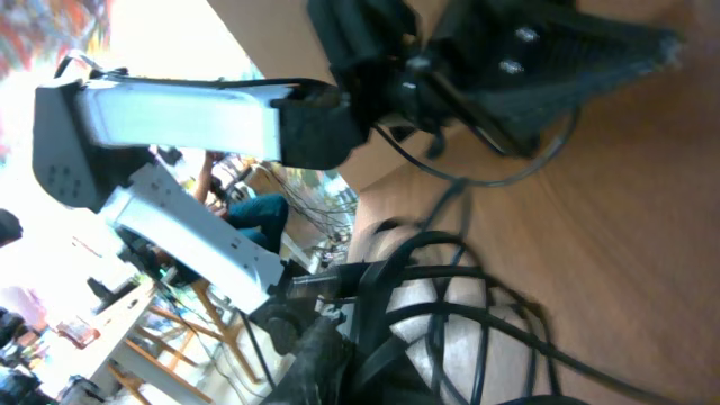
Estimate how far from the lens the spot at (387,28) is. Report lengths in inches. Just the number.
=> 10.3
Estimate how far from the lens the spot at (700,384) is. Report lengths in inches. Just the number.
=> 10.4
Estimate how far from the lens the spot at (92,27) is. Report lengths in inches. Just the number.
=> 104.9
Estimate how far from the lens the spot at (108,99) is. Report lengths in inches. Just the number.
=> 12.2
Estimate how far from the lens the spot at (159,17) is. Report lengths in inches. Just the number.
=> 101.1
Estimate how far from the lens the spot at (496,80) is. Report lengths in inches. Just the number.
=> 7.9
